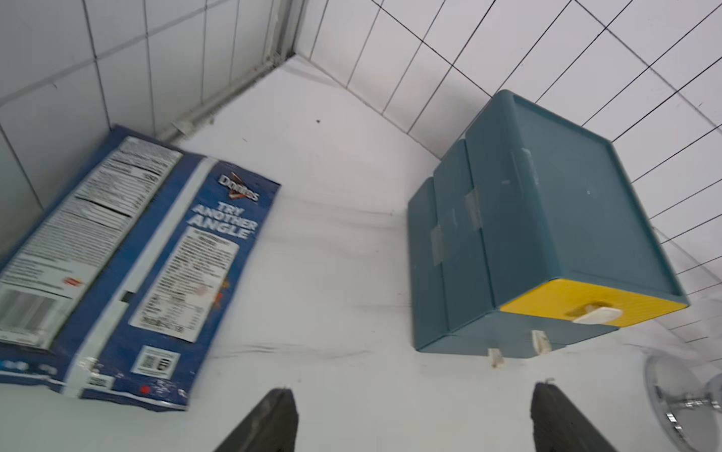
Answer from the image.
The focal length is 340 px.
Checking: how far is the spot at pixel x=219, y=339 from my camera right now? Use cm. Tell me briefly.
Around 34.8 cm.

Which object lies further away from the lens, the spot at pixel x=684, y=142 or the spot at pixel x=289, y=324? Answer in a sentence.
The spot at pixel x=684, y=142 is further.

So how far away from us is the spot at pixel x=693, y=170 in this picture? Use cm. Answer in a sentence.
It's roughly 45.8 cm from the lens.

